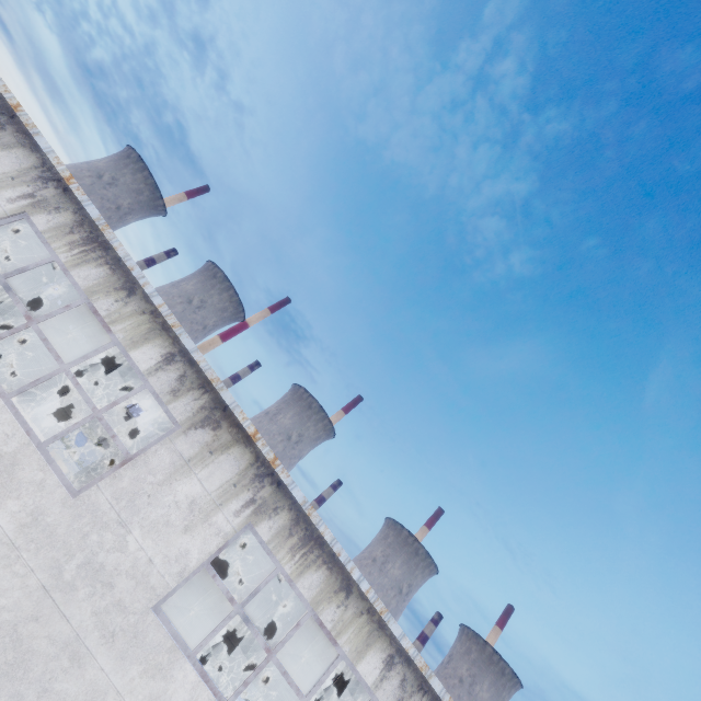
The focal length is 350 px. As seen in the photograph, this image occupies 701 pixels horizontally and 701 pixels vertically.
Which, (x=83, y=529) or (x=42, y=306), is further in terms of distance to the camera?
(x=42, y=306)

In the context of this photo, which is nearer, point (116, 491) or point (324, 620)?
point (116, 491)

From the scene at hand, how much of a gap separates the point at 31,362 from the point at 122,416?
570 centimetres

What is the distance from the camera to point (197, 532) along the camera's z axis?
686 centimetres

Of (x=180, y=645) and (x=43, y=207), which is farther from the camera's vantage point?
(x=43, y=207)

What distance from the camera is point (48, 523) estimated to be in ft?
20.1

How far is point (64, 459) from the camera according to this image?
2352 cm

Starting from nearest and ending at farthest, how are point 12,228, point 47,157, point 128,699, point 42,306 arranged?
point 128,699, point 47,157, point 12,228, point 42,306

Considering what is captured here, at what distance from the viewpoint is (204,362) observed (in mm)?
7395

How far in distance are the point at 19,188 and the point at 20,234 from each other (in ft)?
52.0

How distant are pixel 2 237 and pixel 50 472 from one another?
1922 cm

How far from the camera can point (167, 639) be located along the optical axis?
6258 millimetres

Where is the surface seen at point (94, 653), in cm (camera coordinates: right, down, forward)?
(-429, 508, 588)

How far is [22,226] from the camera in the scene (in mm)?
18422

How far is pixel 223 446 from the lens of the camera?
7453 millimetres

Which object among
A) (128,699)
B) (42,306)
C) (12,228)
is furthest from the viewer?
(42,306)

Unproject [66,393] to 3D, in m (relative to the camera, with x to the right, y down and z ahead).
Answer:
(-16.08, 2.45, 19.83)

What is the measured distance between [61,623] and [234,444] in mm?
3834

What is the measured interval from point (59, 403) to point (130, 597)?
18.5 m

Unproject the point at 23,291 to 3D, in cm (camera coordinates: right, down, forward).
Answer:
(-1927, -345, 2066)

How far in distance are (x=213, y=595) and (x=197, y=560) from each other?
1716 centimetres

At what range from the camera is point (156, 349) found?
24.6 feet

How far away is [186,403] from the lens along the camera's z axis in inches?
292
